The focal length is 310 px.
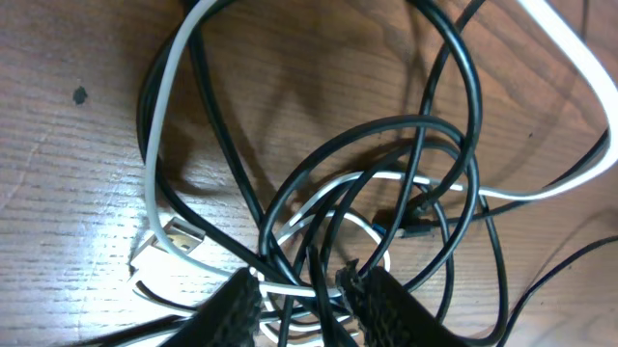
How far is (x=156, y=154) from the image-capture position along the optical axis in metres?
0.116

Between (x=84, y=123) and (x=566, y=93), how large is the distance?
269 mm

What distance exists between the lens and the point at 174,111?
0.385ft

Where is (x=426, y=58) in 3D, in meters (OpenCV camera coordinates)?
(0.056, -0.057, 0.153)

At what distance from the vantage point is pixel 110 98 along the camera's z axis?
108 mm

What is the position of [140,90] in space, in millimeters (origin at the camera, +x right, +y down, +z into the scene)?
(-60, -30, 110)

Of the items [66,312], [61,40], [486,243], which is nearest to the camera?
[61,40]

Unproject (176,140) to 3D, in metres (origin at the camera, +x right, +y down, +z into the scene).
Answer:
(-0.052, -0.013, 0.121)

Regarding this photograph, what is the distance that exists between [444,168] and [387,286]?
132 mm

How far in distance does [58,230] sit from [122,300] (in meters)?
0.040

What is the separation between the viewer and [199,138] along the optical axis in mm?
124

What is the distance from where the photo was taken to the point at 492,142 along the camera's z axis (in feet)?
0.634

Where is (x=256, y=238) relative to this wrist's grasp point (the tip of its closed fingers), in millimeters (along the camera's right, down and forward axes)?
(-25, -3, 54)

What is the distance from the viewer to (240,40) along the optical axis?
118 mm

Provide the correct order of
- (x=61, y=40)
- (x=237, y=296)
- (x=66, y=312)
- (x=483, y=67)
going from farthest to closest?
(x=483, y=67)
(x=66, y=312)
(x=61, y=40)
(x=237, y=296)

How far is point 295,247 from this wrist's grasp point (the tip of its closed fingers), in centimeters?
6.6

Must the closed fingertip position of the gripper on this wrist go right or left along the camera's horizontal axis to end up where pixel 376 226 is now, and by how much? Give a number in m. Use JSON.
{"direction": "right", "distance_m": 0.037}

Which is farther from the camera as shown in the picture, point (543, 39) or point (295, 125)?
point (543, 39)

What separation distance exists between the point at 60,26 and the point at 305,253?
126mm

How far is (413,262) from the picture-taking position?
0.201 m

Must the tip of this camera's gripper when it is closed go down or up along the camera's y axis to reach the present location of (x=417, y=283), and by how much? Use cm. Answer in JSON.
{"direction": "down", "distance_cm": 3.1}

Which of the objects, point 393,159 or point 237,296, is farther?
point 393,159

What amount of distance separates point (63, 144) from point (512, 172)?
0.801ft

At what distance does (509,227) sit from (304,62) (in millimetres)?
200

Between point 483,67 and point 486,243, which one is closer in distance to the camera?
point 483,67

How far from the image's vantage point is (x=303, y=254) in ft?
0.499

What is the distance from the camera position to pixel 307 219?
0.154 m
